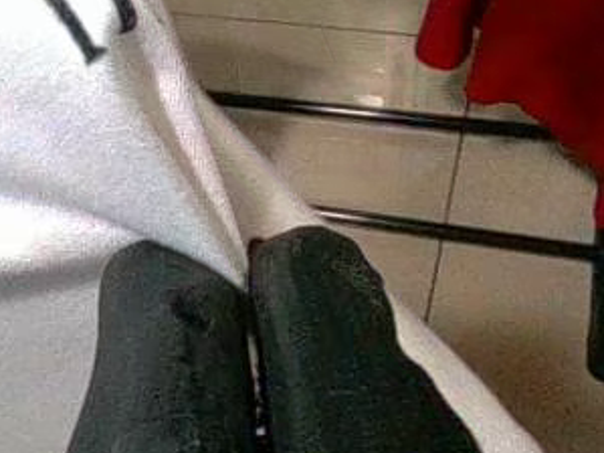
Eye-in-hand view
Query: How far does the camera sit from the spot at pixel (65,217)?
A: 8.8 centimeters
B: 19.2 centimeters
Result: A: 8.8 centimeters
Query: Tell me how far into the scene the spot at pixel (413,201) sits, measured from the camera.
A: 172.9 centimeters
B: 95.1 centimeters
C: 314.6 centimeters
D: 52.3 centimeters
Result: B: 95.1 centimeters
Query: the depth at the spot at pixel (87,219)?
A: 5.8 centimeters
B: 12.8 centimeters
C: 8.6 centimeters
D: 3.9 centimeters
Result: C: 8.6 centimeters
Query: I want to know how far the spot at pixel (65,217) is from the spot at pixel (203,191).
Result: 1.6 centimeters
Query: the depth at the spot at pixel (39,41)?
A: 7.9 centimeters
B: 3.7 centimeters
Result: A: 7.9 centimeters
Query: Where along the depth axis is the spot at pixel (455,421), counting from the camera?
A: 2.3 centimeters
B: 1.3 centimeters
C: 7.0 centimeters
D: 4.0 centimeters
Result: C: 7.0 centimeters
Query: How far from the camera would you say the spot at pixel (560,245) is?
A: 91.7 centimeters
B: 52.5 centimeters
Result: A: 91.7 centimeters
